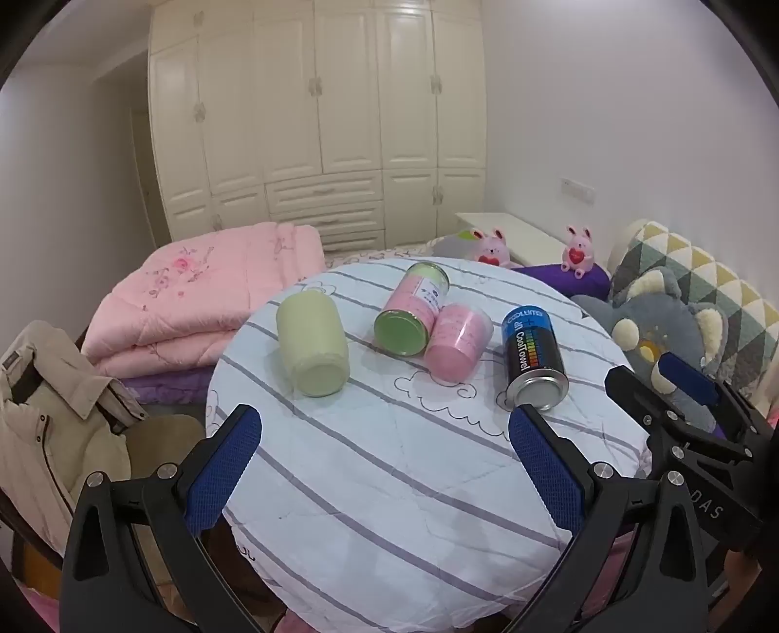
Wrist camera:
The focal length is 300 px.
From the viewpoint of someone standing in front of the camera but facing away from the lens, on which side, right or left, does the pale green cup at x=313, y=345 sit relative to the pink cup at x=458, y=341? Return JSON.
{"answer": "left"}
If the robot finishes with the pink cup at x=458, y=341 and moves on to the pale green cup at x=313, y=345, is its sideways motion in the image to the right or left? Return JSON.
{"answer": "left"}
